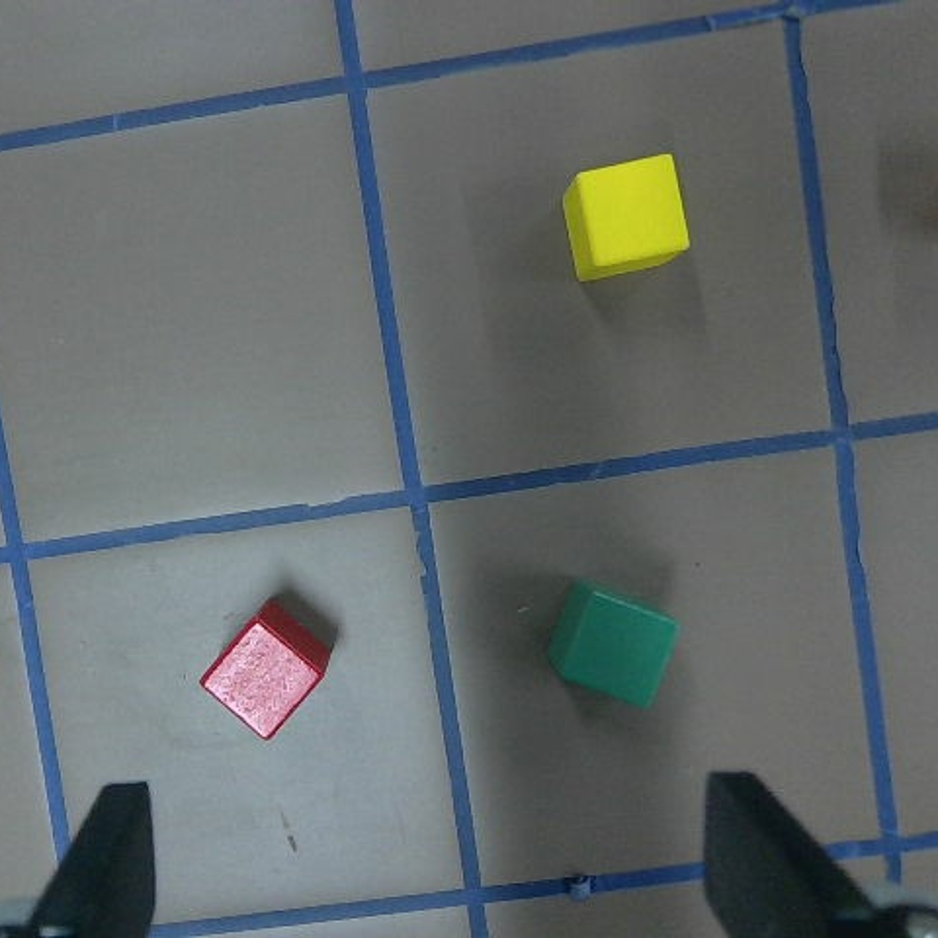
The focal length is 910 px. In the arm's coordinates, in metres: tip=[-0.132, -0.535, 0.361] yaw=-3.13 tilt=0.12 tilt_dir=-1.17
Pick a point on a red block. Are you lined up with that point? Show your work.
Red block: at (274, 663)
Going straight down, the gripper lands at: (408, 571)
Error right in the picture ≈ -0.073 m
Error up in the picture ≈ -0.043 m
Picture right, in the arm's axes = (cos(yaw), sin(yaw)) = (cos(-3.13), sin(-3.13)) = (-1.000, -0.012)
Picture up, in the arm's axes = (-sin(yaw), cos(yaw)) = (0.012, -1.000)
Move = error right × picture right + error up × picture up = -0.073 × (-1.000, -0.012) + (-0.043) × (0.012, -1.000) = (0.072, 0.044) m
Goal = tip + move = (-0.132, -0.535) + (0.072, 0.044) = (-0.060, -0.491) m
Length of the move = √(0.072² + 0.044²) = 0.084 m
Lined up (within 0.02 m)? 0.084 ≥ 0.02, so no
